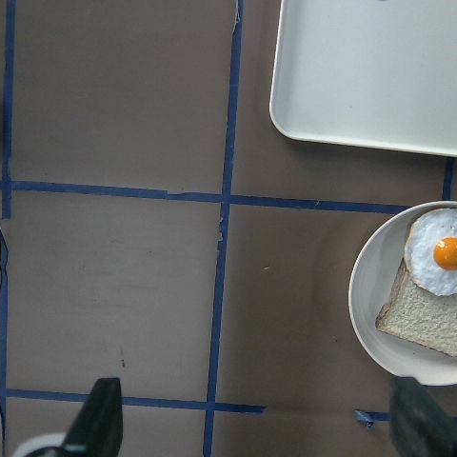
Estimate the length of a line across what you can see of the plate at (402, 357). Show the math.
Real size ≈ 19.7 cm
Edge pixels: (434, 202), (434, 385)
Size in the image = 385 − 202 = 183 px
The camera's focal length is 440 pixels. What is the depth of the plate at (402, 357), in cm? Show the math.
Depth = focal length × real size / size in the image = 440 × 19.7 / 183 = 47.4 cm
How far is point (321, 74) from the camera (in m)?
0.467
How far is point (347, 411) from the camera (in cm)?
50.3
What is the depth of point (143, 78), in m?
0.470
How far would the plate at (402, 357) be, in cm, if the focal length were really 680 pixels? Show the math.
Depth = focal length × real size / size in the image = 680 × 19.7 / 183 = 73.2 cm
